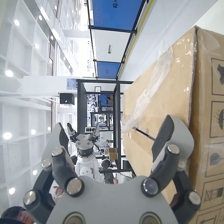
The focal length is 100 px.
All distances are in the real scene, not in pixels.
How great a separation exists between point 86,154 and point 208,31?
0.476m

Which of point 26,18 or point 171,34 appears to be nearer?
point 171,34

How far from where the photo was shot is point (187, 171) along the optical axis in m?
0.087

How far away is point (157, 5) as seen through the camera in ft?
3.976

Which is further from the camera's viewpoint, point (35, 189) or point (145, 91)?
point (145, 91)

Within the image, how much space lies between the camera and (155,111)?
0.144 meters

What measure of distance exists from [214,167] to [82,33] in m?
6.037

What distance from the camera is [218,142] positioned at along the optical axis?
83 millimetres

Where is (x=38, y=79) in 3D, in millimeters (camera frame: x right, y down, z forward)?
(-2463, -1049, 3459)

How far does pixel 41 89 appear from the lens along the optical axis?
3517mm

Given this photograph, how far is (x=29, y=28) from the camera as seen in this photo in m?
3.310

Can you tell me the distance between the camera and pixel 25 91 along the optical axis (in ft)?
11.178

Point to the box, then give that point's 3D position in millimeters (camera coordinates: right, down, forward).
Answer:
[216,110], at (94, -1, 81)

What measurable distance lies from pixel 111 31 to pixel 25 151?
432.8 centimetres

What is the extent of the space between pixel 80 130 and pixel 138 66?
1631mm

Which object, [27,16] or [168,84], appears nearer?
[168,84]

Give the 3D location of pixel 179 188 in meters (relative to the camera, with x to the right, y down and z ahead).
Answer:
(0.048, 0.055, 0.067)

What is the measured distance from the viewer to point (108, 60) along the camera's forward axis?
2.741m
